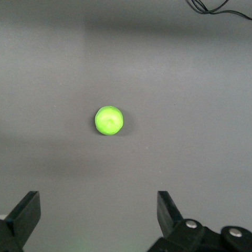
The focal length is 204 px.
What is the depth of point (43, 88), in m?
0.574
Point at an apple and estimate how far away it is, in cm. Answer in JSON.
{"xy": [108, 121], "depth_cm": 51.4}
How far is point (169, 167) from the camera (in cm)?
61.6
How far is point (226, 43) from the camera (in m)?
0.547
